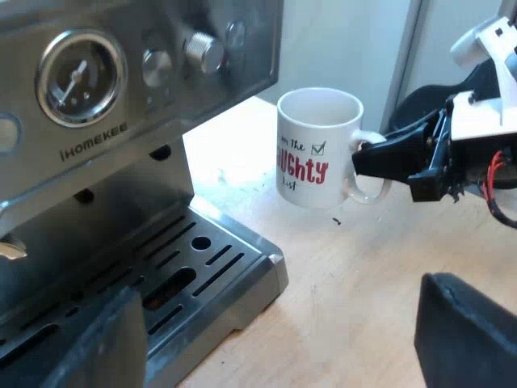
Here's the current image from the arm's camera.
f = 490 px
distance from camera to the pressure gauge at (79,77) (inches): 9
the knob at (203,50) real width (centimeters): 2
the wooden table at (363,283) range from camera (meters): 0.51
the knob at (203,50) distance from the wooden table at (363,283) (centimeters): 32
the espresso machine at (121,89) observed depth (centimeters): 24
